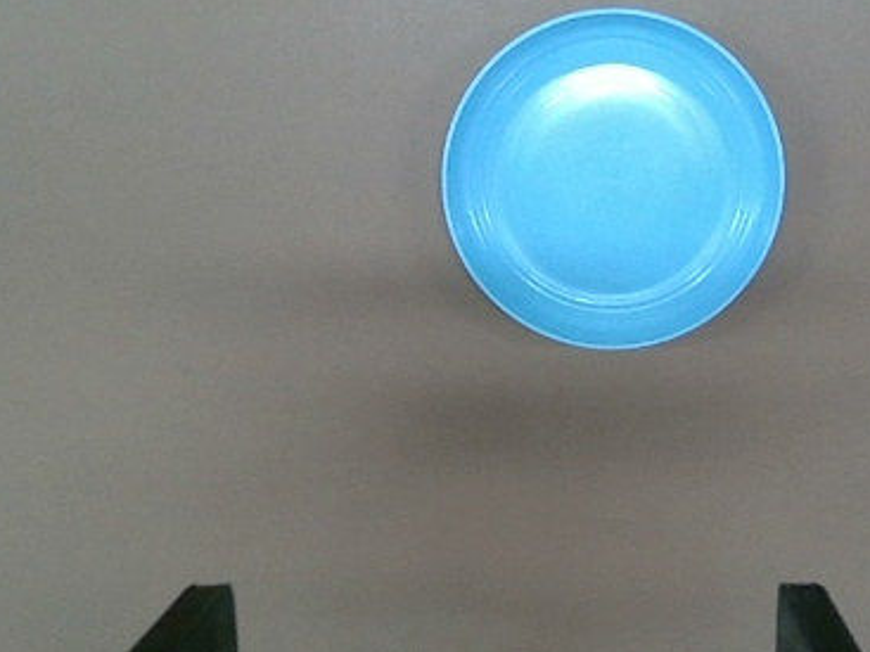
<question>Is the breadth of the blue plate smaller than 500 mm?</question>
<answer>yes</answer>
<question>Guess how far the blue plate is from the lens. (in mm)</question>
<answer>The depth is 547 mm.</answer>
